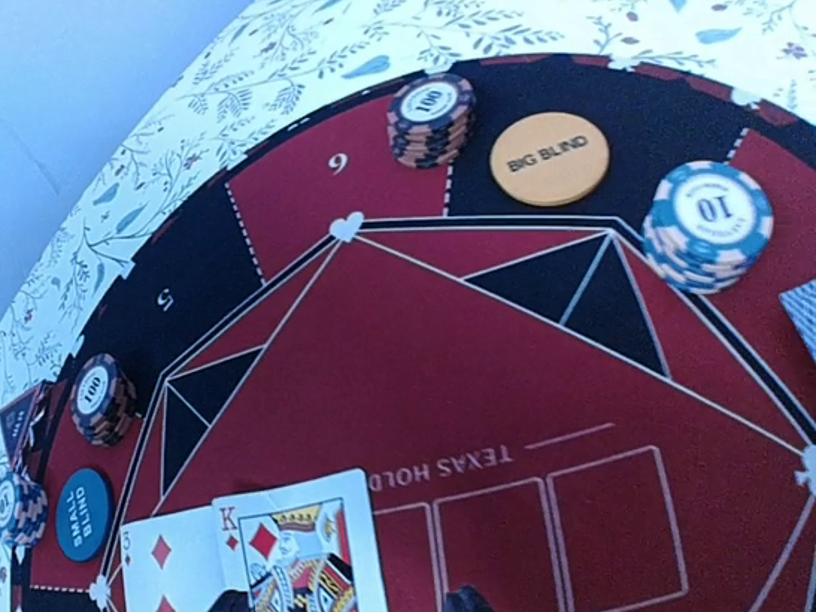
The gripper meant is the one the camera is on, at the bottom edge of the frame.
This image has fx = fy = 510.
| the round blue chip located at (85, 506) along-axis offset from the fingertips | 11.1 centimetres |
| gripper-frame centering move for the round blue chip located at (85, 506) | 13.0 centimetres to the left, 8.1 centimetres down |
